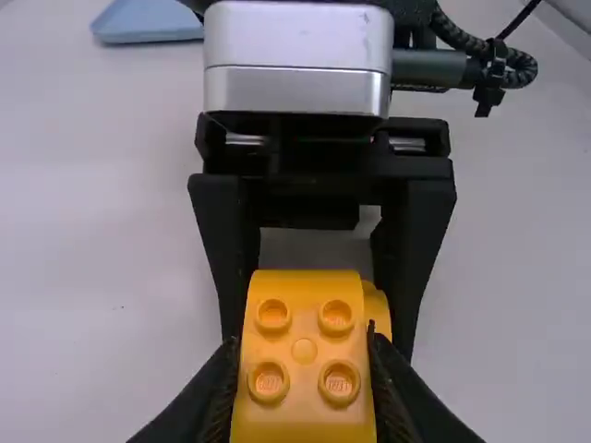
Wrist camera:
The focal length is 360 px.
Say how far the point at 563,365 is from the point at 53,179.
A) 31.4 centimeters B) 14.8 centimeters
A)
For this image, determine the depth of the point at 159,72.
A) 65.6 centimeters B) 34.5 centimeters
B)
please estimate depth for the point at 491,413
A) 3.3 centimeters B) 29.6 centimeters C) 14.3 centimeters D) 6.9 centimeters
C)
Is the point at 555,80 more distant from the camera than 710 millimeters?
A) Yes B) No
B)
